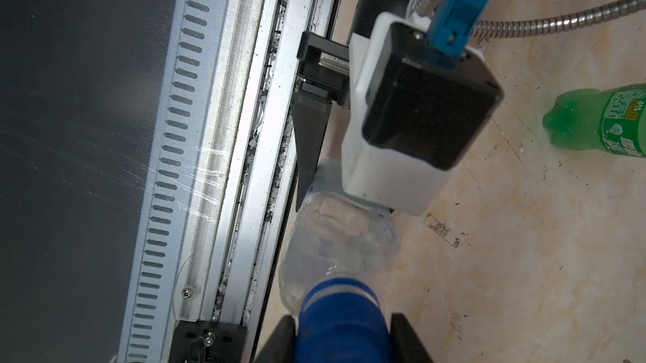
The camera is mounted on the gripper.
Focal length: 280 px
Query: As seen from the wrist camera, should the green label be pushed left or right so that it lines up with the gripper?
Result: Left.
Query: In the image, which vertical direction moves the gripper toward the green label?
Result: Up.
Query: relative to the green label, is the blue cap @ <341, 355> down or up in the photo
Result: Down.
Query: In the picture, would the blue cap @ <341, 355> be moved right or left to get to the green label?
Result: Right.
